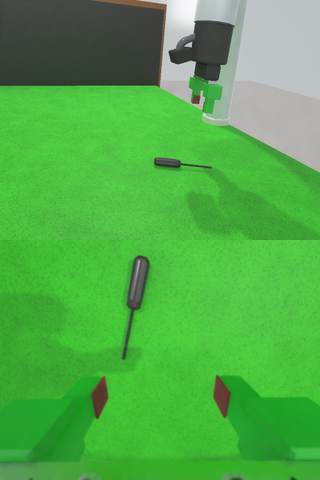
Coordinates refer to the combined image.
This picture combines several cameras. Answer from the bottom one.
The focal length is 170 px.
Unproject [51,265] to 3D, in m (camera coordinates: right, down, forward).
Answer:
(-0.123, -0.106, 0.186)

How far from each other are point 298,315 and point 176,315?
144mm

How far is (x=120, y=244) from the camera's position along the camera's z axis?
0.177 metres

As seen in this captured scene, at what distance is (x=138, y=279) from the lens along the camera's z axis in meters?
0.173

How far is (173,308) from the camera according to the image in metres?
0.197

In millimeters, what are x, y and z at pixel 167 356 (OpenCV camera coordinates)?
(9, -5, 217)

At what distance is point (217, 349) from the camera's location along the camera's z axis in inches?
8.35

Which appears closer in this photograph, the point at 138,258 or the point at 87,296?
the point at 138,258

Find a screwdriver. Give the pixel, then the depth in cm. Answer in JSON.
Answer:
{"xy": [136, 291], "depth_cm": 17.6}

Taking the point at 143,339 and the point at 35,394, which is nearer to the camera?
the point at 143,339

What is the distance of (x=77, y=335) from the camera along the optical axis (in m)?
0.212

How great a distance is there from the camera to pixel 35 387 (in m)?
0.240

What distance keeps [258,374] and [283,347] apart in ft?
0.143

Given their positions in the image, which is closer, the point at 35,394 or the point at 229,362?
the point at 229,362

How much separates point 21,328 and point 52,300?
0.060 meters

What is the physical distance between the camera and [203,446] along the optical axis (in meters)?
0.267

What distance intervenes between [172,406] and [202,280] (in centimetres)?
17.0

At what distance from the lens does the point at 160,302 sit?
0.195 meters
